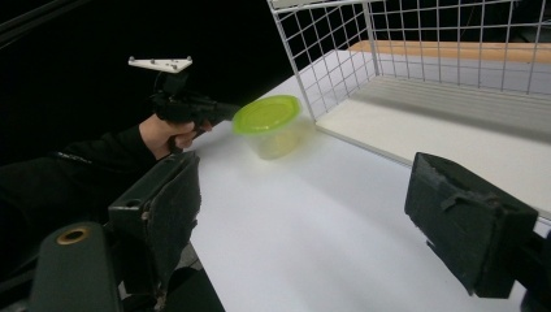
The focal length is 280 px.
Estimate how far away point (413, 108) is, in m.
0.379
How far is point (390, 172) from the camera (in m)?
0.331
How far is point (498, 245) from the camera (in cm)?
6.3
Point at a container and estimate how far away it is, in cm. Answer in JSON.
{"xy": [267, 122], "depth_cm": 41.6}
